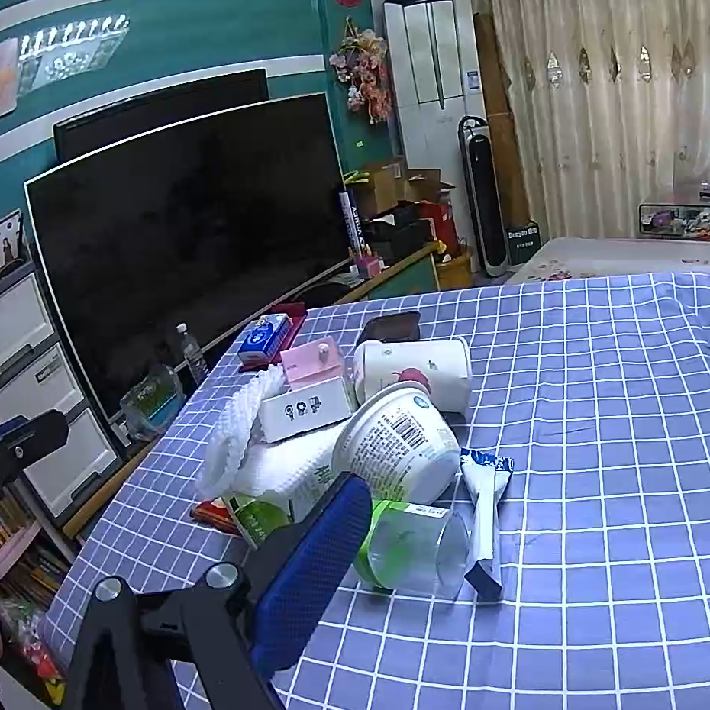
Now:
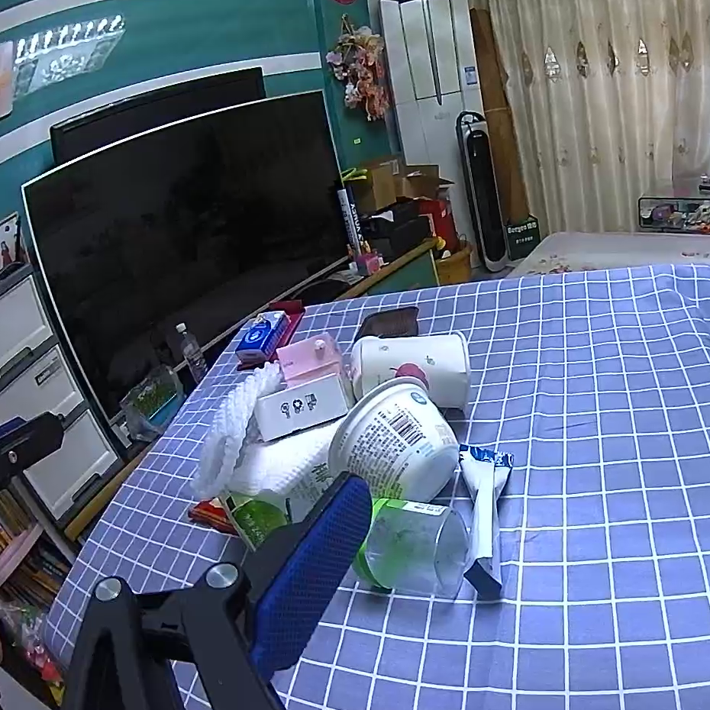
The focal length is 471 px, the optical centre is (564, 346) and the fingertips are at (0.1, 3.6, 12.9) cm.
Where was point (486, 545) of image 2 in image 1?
[486, 547]
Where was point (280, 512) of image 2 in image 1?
[283, 513]
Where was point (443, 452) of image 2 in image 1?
[445, 455]
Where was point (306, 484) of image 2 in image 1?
[309, 485]
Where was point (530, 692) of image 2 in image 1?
[529, 691]
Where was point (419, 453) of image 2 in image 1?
[421, 456]
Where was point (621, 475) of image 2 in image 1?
[619, 480]
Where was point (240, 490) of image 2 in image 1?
[244, 491]
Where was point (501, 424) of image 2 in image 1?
[502, 428]
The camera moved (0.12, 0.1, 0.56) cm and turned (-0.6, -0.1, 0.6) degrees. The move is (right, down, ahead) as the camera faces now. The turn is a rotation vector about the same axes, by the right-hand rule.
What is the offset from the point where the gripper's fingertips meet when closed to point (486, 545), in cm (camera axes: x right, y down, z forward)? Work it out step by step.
Same point in image 1: (486, 547)
Lens distortion: too large to triangulate
Depth ≈ 22.3 cm
Right of the camera ≈ -4.0 cm
Down from the camera ≈ 10.1 cm
Offset = (right, down, depth) − fingertips = (-4.0, 10.1, 22.3) − (0.1, 3.6, 12.9) = (-4.1, 6.5, 9.4) cm
Between the fingers? no
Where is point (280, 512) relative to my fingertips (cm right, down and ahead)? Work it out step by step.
Same point in image 1: (283, 513)
Lens distortion: too large to triangulate
Depth ≈ 25.6 cm
Right of the camera ≈ -18.8 cm
Down from the camera ≈ 11.0 cm
Offset = (right, down, depth) − fingertips = (-18.8, 11.0, 25.6) − (0.1, 3.6, 12.9) = (-18.9, 7.4, 12.7) cm
Between the fingers? no
